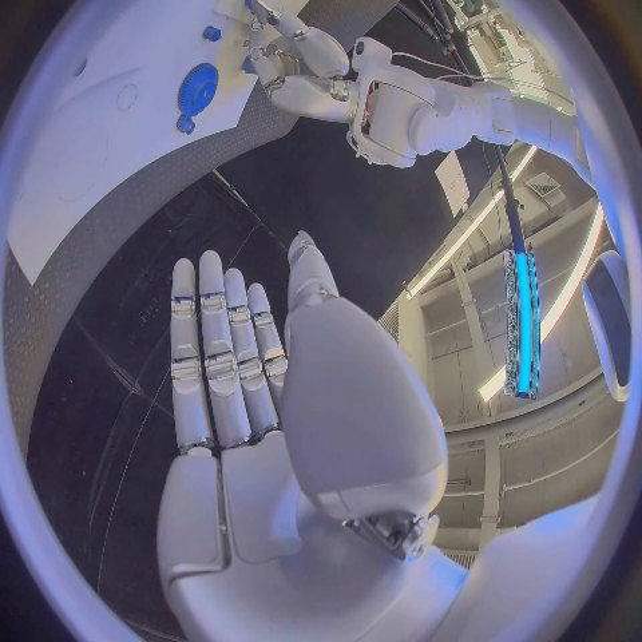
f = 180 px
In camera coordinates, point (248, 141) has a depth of 364 mm.
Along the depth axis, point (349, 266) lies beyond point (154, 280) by 565 mm.
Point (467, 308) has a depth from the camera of 1958 mm.
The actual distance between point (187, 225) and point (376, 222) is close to 1008 mm.
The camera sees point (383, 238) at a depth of 1039 mm.
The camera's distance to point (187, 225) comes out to 642 mm.
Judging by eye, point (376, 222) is 988 mm from the camera.
